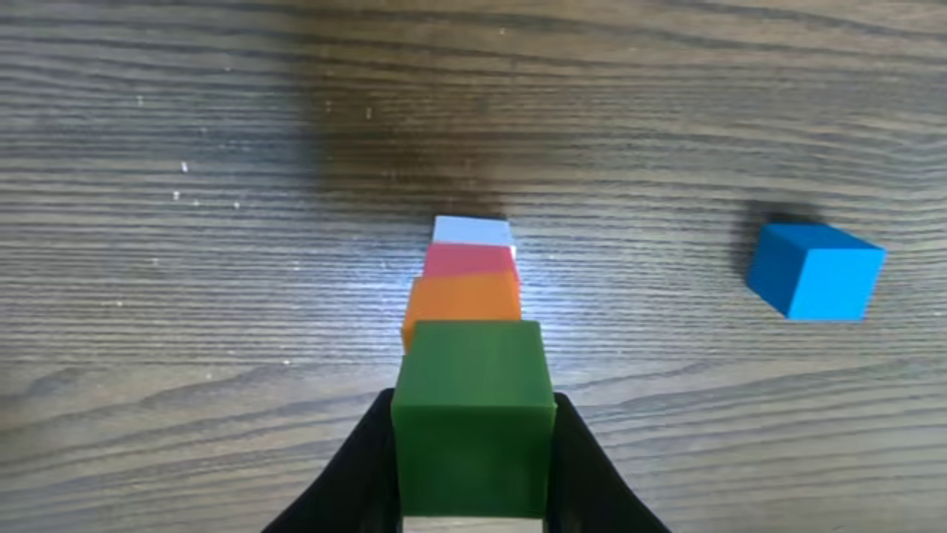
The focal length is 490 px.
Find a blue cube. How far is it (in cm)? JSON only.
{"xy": [817, 265], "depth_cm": 15.5}
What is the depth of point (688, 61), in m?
0.155
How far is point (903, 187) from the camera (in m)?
0.173
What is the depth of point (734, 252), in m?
0.180
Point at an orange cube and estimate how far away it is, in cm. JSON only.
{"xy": [478, 296], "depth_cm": 11.2}
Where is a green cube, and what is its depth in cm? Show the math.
Pixel: (471, 404)
Opposite edges: (392, 419), (554, 419)
Size in pixels = 554 - 392 = 162 px
Physical size ~ 2.6 cm
Depth = focal length * physical size / size in pixels = 490 * 2.6 / 162 = 7.9 cm
